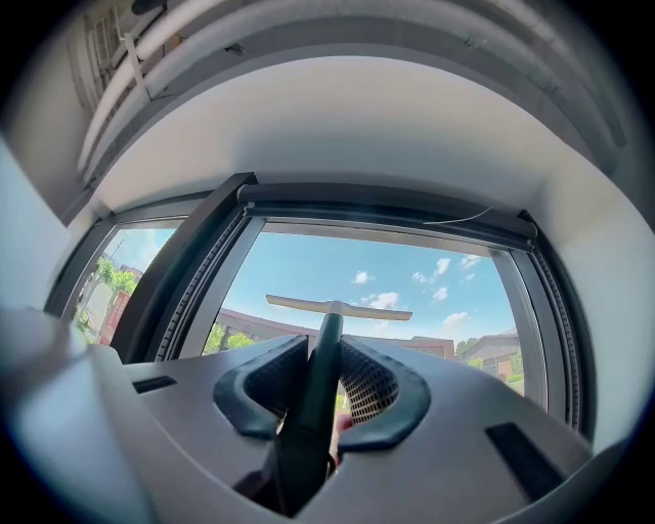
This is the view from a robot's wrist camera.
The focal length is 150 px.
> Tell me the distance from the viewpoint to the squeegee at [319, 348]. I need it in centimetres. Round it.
10 cm
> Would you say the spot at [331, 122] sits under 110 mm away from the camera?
nope
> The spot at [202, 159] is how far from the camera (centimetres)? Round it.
36 cm
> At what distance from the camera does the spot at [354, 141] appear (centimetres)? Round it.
30 cm
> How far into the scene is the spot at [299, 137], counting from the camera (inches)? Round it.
12 in
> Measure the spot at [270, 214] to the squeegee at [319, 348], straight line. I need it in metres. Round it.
0.30 m
